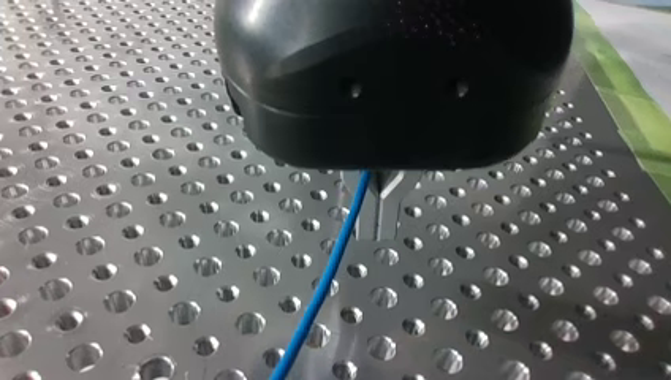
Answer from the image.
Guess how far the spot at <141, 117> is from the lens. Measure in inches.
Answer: 9.1 inches
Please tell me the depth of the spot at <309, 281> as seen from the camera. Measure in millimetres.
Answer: 162 millimetres
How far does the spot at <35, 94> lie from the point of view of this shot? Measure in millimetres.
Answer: 238 millimetres
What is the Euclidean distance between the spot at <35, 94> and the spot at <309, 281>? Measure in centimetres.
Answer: 17.8 centimetres
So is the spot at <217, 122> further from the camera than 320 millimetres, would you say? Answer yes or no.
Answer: No
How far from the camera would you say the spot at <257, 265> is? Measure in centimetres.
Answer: 16.5 centimetres
